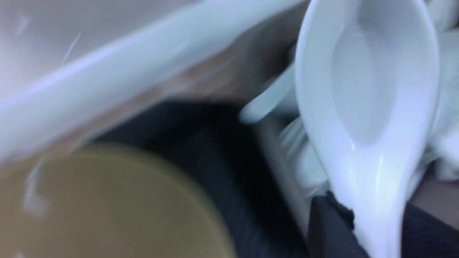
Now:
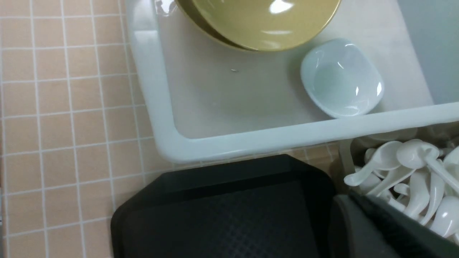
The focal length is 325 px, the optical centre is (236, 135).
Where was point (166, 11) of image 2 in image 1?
out of view
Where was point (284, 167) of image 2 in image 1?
[175, 114]
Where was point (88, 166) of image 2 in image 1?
out of view
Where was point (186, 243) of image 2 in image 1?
out of view
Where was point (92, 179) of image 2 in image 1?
out of view
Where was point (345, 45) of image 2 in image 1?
out of view
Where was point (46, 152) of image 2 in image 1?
out of view
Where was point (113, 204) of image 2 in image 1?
out of view
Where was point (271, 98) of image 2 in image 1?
[133, 13]
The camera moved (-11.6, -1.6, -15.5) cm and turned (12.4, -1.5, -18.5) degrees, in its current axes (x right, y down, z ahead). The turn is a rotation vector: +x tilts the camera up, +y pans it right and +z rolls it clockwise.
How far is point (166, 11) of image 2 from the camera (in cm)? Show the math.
Same point in image 1: out of view, so can't triangulate
Depth by eye ≈ 50.8 cm
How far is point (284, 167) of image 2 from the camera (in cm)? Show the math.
Same point in image 1: (175, 114)
Lens distortion: small
Corrected for the turn = (175, 114) rotated by (-12.4, 1.5, 18.5) degrees = (182, 166)
Disparity in x = 182 − 284 = -102 px
Pixels from centre = 182 − 236 = -54 px
Depth = (focal length × move right − pixels from centre × move ahead) / disparity = (325 × (-11.6) − (-54) × (-15.5)) / (-102) = (-3770 − 837) / (-102) = -4607 / (-102) = 45.2 cm
